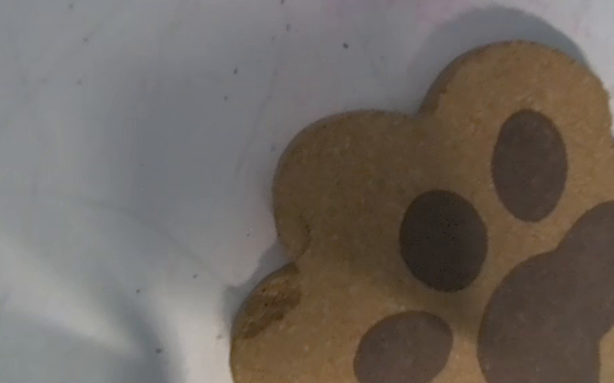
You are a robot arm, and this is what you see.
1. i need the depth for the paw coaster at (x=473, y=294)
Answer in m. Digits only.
0.109
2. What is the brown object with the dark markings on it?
A paw coaster
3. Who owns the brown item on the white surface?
Can't tell from the photo
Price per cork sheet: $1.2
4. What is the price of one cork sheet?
One cork sheet costs $1.2.
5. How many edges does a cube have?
Twelve
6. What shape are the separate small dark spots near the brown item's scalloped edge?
Oval
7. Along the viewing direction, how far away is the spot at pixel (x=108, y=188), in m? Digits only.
0.095
